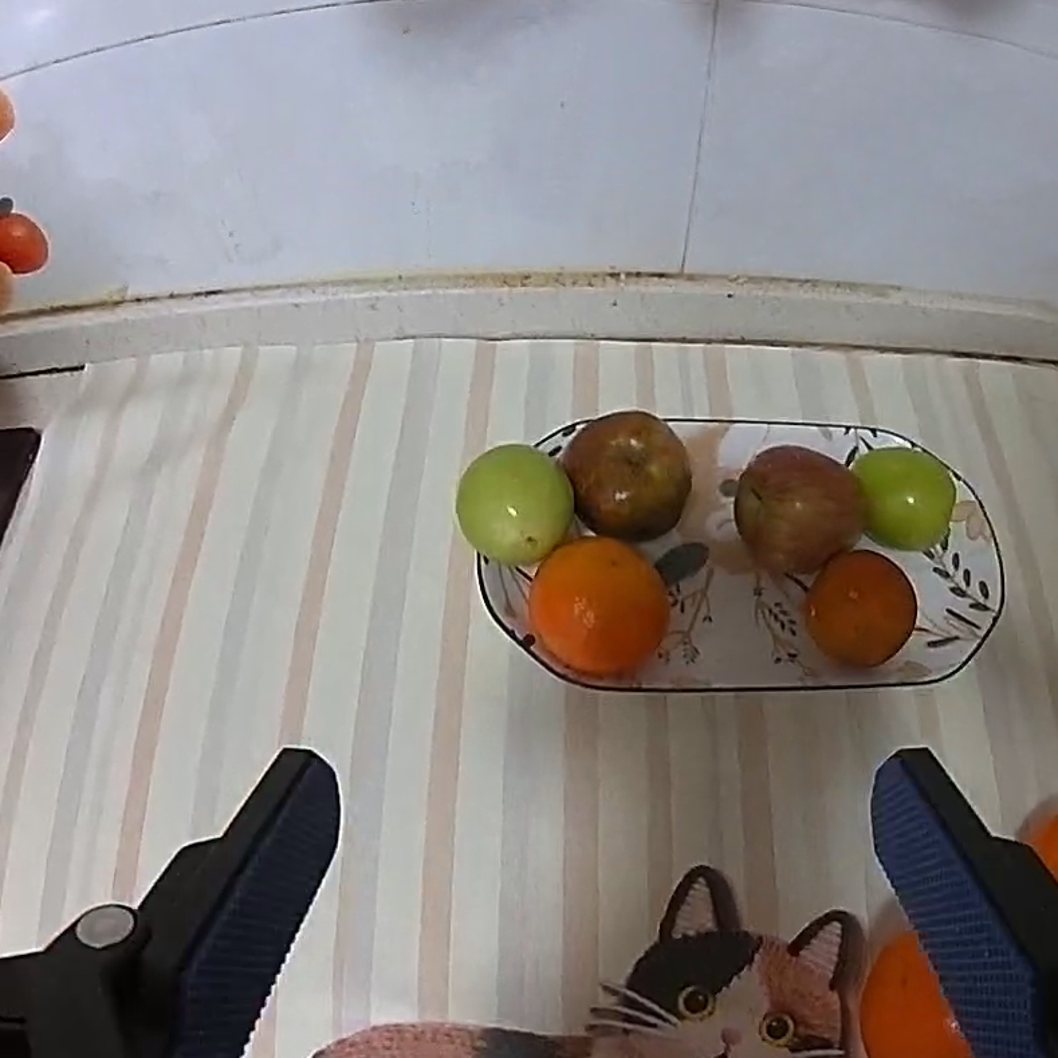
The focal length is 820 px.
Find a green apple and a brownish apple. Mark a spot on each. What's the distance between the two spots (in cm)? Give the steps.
Green apple: at (516, 498), depth ≈ 36.9 cm
Brownish apple: at (629, 467), depth ≈ 39.3 cm
Difference across the image ≈ 5.4 cm
Depth difference = 39.3 - 36.9 = 2.4 cm
Total distance = sqrt(difference across the image^2 + depth difference^2) = sqrt(5.4^2 + 2.4^2) = 5.9 cm
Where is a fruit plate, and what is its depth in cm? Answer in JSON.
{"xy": [732, 613], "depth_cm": 41.7}
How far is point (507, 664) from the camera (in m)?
0.405
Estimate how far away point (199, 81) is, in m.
0.352
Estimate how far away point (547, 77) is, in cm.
37.5
